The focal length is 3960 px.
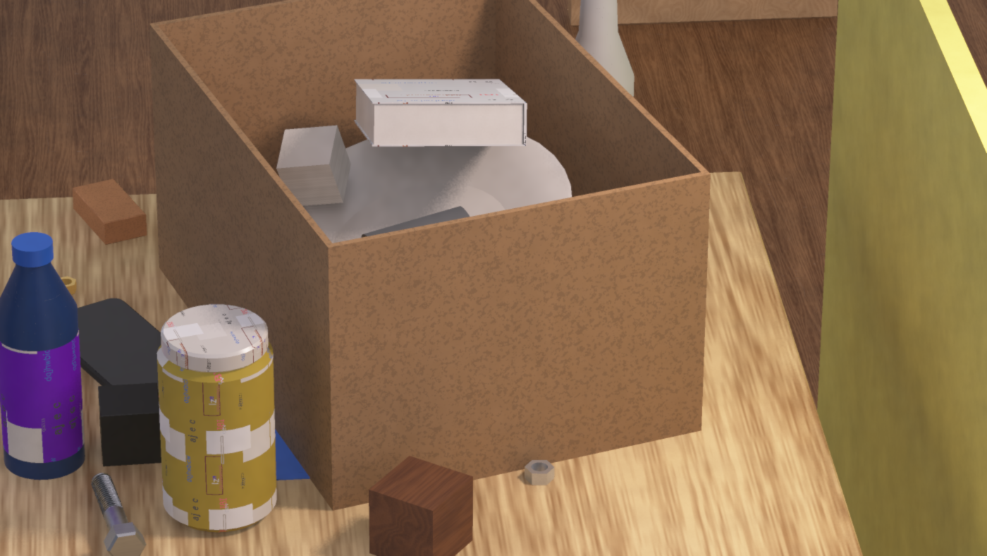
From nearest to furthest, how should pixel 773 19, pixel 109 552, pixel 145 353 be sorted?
pixel 109 552 < pixel 145 353 < pixel 773 19

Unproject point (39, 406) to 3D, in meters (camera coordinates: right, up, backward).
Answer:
(-0.335, -0.095, -2.919)

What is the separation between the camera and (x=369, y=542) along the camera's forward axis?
2.860 m

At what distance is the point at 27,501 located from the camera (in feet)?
9.591

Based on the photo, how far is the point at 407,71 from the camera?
10.625ft

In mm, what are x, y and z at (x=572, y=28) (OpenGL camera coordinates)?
(108, 344, -5468)

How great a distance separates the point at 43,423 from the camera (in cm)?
292.6

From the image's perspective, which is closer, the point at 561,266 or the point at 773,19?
the point at 561,266

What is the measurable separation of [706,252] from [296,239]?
309 mm

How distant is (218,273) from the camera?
121.16 inches

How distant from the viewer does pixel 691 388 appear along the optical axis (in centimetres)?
299.4

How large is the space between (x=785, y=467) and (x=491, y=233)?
302 mm

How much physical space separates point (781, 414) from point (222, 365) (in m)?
0.471

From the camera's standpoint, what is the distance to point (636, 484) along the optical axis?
2948mm

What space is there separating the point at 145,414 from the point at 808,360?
1.836 meters

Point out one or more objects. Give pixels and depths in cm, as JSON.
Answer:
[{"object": "bolt", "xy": [116, 520], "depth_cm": 286.4}]

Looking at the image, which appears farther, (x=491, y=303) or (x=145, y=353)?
(x=145, y=353)

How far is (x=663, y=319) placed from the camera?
9.692 ft
